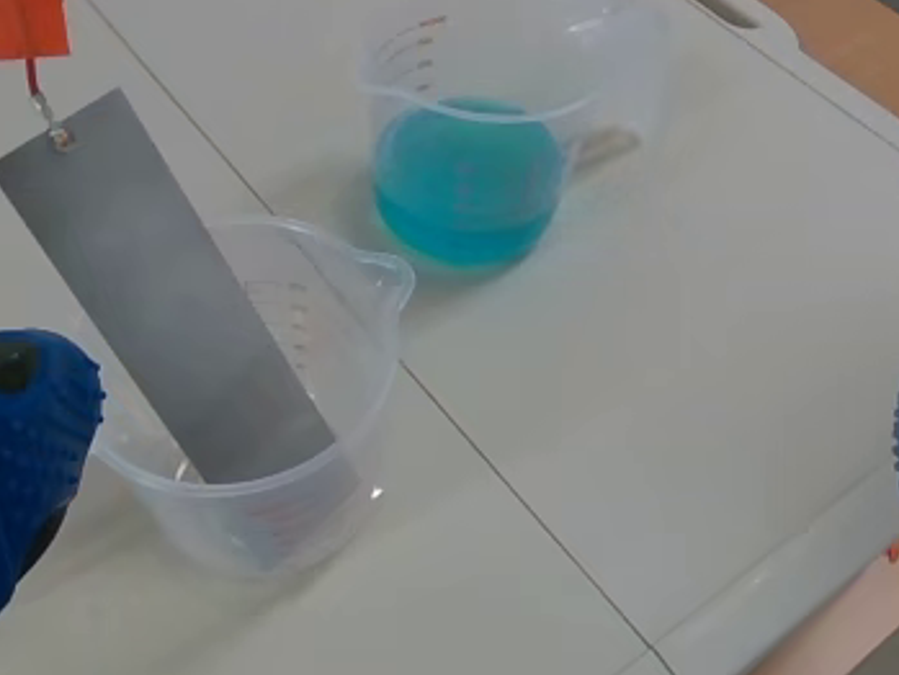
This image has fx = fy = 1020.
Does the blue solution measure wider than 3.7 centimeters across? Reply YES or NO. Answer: YES
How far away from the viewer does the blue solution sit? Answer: about 37.2 centimeters
